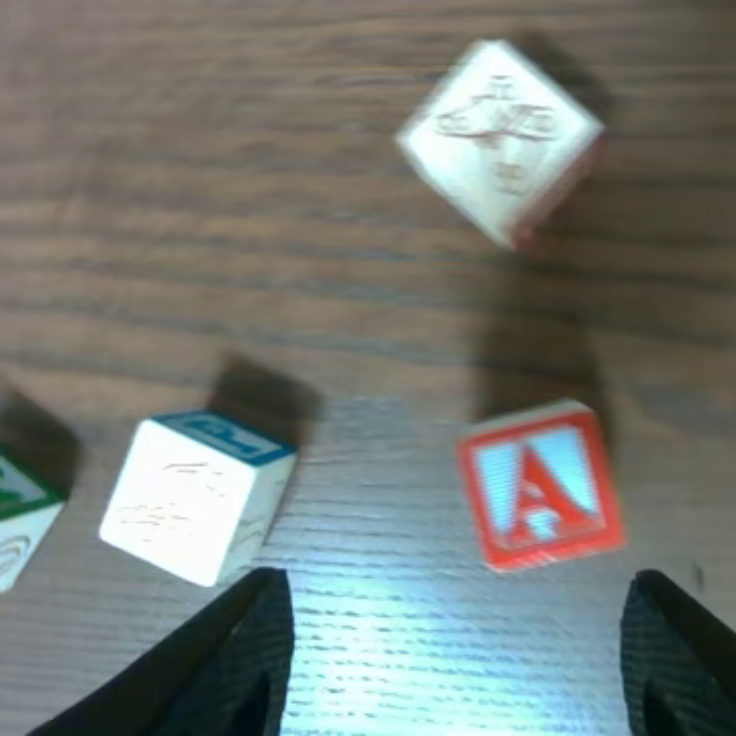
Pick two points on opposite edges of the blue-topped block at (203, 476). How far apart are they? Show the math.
Physical span ≈ 3.8 cm
Edges: (165, 570), (226, 420)
Span in the image = √((226 - 165)² + (570 - 420)²) = 162 px
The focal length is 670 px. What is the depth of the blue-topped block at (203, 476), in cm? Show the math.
Distance from the camera = focal length × physical span / span in the image = 670 × 3.8 / 162 = 15.7 cm
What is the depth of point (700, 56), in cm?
16.4
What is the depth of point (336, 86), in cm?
17.6
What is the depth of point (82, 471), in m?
0.184
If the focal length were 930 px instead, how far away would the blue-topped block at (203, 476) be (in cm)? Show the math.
Distance from the camera = focal length × physical span / span in the image = 930 × 3.8 / 162 = 21.8 cm
